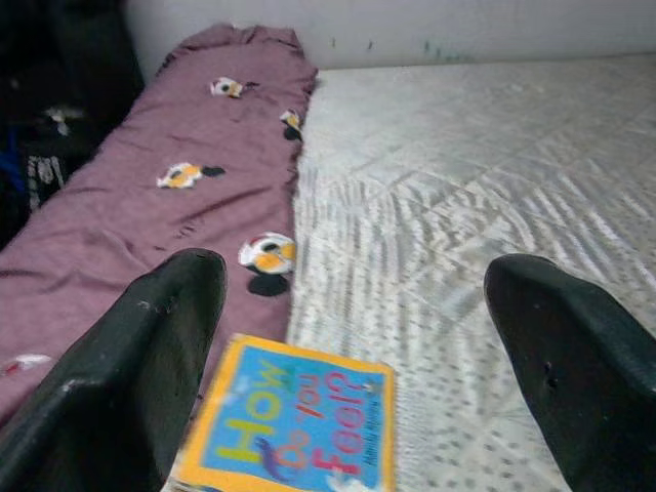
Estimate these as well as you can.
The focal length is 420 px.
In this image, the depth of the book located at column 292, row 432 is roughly 38.8 cm.
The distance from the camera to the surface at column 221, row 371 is 42.4 cm.
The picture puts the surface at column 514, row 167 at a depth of 79.7 cm.
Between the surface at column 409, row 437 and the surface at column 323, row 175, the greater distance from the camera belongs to the surface at column 323, row 175.
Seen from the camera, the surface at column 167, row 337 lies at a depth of 6.9 cm.
